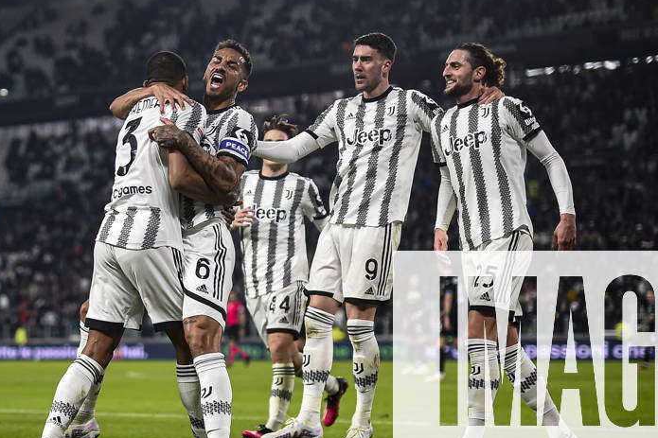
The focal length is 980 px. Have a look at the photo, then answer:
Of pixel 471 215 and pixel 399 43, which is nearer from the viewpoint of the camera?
pixel 471 215

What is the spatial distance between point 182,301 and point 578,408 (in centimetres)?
586

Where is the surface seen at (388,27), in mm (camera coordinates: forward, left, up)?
(33548, -2030, 6524)

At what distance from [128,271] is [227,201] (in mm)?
687

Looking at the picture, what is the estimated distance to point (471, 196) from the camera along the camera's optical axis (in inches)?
250

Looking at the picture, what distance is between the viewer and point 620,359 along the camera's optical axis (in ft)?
76.2

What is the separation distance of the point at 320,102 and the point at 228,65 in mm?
30920

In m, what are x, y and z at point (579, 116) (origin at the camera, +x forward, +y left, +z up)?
(30.54, -7.74, 3.16)

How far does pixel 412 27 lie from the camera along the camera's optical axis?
1304 inches

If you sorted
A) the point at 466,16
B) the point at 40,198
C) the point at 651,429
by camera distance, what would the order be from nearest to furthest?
1. the point at 651,429
2. the point at 466,16
3. the point at 40,198

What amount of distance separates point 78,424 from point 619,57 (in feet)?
85.5

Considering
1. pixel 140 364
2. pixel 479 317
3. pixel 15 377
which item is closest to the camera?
pixel 479 317

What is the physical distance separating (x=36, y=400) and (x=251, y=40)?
25.7 m

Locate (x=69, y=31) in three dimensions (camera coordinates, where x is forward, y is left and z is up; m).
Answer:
(42.58, 11.35, 8.20)

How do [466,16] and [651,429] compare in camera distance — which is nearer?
[651,429]

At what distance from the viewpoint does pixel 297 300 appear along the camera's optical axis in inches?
335

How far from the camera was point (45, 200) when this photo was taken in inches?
1568

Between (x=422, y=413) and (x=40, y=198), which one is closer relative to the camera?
(x=422, y=413)

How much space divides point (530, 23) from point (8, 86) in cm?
2225

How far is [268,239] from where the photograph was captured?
8736 millimetres

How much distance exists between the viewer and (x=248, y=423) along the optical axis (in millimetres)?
9890

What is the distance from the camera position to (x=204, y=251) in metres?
5.47

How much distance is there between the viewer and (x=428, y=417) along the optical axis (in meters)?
10.2
